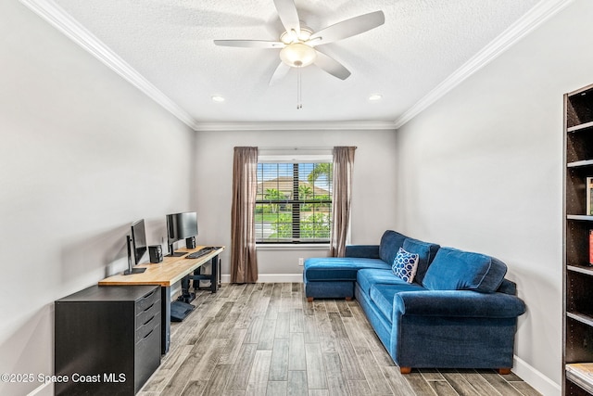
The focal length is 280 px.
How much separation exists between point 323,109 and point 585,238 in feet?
10.6

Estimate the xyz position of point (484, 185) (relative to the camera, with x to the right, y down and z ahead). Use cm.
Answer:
(172, -11, 258)

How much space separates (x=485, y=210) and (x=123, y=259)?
138 inches

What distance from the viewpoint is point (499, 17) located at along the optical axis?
80.6 inches

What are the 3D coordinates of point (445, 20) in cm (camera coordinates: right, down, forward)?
(110, -131, 209)

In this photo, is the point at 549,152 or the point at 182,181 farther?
the point at 182,181

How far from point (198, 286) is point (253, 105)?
2.94 metres

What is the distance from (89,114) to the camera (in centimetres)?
236

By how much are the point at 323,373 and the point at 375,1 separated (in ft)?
9.14

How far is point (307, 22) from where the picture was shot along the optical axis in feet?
7.02

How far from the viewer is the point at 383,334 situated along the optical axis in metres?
2.66

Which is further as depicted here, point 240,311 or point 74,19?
point 240,311

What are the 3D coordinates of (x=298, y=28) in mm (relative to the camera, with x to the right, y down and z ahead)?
(16, -1155, 1925)

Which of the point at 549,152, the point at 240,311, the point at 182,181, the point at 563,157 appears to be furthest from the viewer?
the point at 182,181

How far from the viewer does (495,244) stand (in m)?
2.45

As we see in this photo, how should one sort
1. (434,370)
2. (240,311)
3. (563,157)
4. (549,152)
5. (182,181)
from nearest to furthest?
(563,157) → (549,152) → (434,370) → (240,311) → (182,181)

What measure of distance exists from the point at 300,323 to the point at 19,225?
8.60ft

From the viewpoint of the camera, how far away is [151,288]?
2.32 meters

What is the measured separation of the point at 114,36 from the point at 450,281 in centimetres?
355

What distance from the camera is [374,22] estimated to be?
174 centimetres

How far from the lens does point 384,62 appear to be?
2.72 metres

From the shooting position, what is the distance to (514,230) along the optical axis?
2.23 m

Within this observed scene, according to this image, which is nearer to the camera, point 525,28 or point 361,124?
point 525,28
